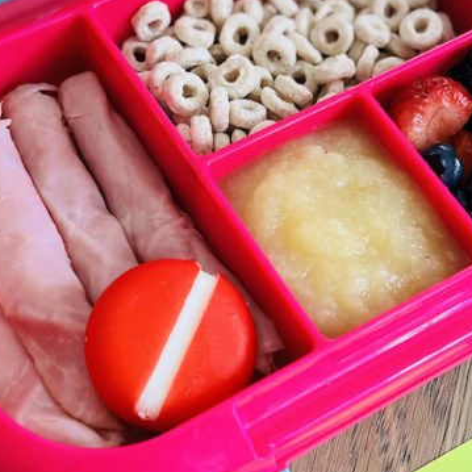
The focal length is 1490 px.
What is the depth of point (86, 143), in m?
0.427
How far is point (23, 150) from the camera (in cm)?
42.4
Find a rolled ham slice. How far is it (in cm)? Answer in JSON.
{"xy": [24, 263], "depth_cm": 39.8}
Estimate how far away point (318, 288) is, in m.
0.393
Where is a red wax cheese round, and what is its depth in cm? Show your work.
Position in the image: (167, 342)
Endpoints: (96, 389), (239, 293)
Apparent size = sqrt((239 - 96)**2 + (389 - 293)**2) = 172 px
Physical size ~ 4.3 cm
Distance = focal length * physical size / apparent size = 1490 * 4.3 / 172 = 37.2 cm
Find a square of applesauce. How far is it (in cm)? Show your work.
Position in the image: (345, 225)
Endpoints: (255, 158), (427, 287)
Apparent size = sqrt((427 - 255)**2 + (287 - 158)**2) = 215 px
Physical size ~ 5.8 cm
Distance = focal length * physical size / apparent size = 1490 * 5.8 / 215 = 40.2 cm
